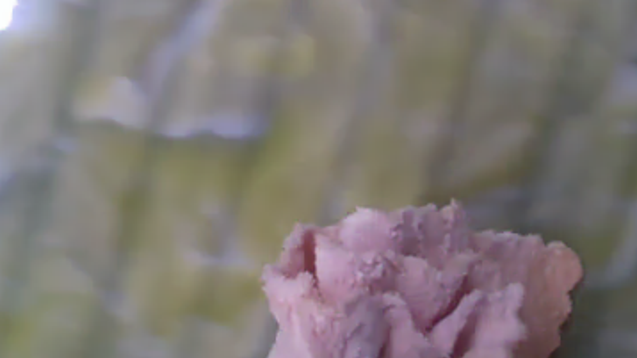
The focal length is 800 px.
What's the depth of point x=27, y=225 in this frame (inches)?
14.8 inches.
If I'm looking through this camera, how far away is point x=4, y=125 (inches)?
14.7 inches.
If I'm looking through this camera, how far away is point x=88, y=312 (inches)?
14.7 inches.
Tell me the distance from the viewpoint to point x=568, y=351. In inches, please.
13.2 inches.
